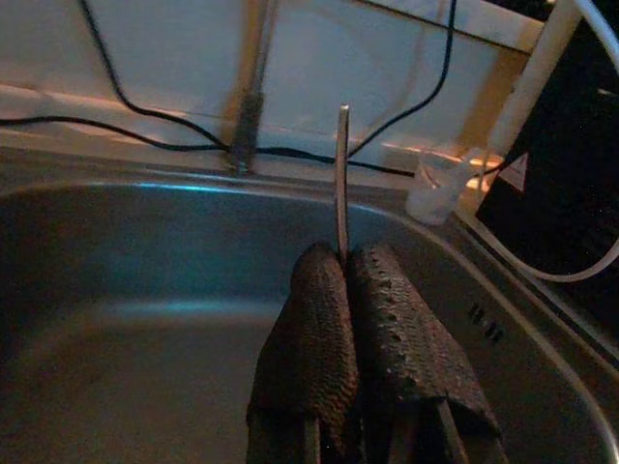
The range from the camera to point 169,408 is 15.0 inches.
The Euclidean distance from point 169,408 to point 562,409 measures 13.7 inches.
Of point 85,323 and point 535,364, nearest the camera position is point 535,364.
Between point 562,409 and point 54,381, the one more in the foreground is point 562,409.
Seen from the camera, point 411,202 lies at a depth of 18.6 inches.
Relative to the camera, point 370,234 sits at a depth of 18.7 inches.
